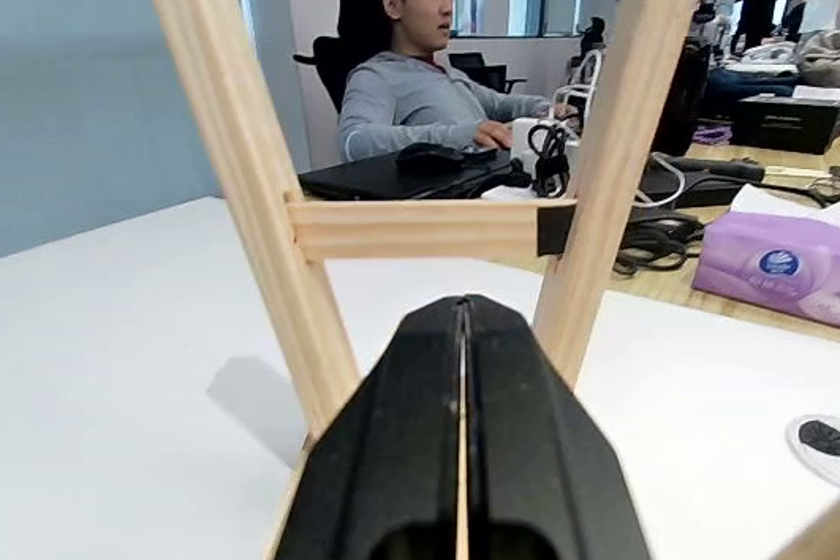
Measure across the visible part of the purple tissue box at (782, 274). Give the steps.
Actual span ≈ 8.0 cm
Opposite edges: (774, 309), (797, 217)
Span in the image = √((797 − 774)² + (309 − 217)²) = 95 px
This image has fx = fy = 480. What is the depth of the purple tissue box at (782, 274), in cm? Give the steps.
Depth = focal length × actual span ÷ span in the image = 480 × 8.0 ÷ 95 = 40.4 cm
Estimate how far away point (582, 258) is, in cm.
19.5
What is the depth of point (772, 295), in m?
0.403
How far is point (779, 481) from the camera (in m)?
0.244
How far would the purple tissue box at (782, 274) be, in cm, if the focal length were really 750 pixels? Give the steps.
Depth = focal length × actual span ÷ span in the image = 750 × 8.0 ÷ 95 = 63.2 cm
